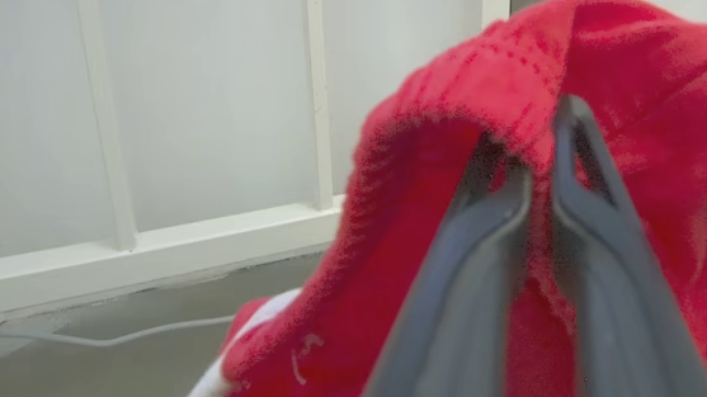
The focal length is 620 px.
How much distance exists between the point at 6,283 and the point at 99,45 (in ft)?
0.777

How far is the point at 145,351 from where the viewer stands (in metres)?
0.841

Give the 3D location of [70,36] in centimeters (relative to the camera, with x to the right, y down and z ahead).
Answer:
(-32.8, -19.5, 80.6)

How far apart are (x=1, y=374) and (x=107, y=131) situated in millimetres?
357

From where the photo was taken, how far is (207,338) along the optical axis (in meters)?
0.852

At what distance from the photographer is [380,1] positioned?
881 mm

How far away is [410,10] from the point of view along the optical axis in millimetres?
896

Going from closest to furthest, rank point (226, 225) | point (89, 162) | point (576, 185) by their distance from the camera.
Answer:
1. point (576, 185)
2. point (226, 225)
3. point (89, 162)

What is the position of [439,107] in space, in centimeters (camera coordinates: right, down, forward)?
(1.1, -1.2, 8.1)

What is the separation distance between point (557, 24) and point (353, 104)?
2.788 ft

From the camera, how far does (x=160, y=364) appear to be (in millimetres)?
819

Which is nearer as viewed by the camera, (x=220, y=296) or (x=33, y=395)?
(x=33, y=395)

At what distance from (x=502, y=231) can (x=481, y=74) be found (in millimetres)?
23

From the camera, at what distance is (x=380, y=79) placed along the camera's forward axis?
36.59 inches

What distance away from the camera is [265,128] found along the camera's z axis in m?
0.927

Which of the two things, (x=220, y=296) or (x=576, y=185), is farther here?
(x=220, y=296)

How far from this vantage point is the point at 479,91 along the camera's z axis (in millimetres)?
81

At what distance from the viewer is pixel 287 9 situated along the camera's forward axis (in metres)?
0.845

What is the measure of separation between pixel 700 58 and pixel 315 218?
0.646 metres

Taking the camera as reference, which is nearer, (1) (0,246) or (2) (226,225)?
(2) (226,225)

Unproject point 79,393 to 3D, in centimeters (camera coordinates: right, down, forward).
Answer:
(-28.3, 20.3, 79.4)

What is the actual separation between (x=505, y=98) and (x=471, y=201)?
0.015 meters

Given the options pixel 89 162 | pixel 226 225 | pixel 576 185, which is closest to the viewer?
pixel 576 185
